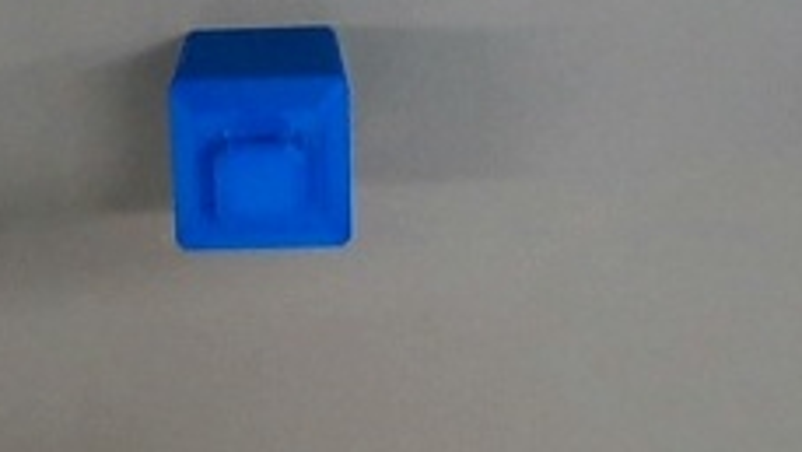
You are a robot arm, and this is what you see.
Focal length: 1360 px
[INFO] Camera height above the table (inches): 15.6
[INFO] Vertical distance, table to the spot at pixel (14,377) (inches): 0.0
